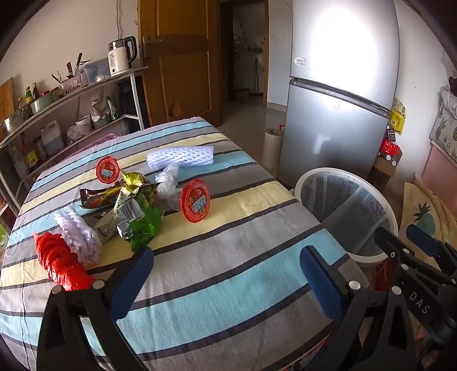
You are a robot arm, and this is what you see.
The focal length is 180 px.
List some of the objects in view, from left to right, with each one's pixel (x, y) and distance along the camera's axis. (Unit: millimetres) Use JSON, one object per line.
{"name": "brown snack wrapper", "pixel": [90, 199], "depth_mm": 193}
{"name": "crumpled clear plastic bag", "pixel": [99, 108], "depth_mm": 882}
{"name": "red round lid", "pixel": [108, 170], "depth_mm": 252}
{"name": "green snack wrapper", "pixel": [138, 221], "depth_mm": 148}
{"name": "crumpled clear plastic bag", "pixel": [167, 186], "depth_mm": 214}
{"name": "red round lid", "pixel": [195, 198], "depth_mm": 188}
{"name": "white trash can", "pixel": [351, 209], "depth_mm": 352}

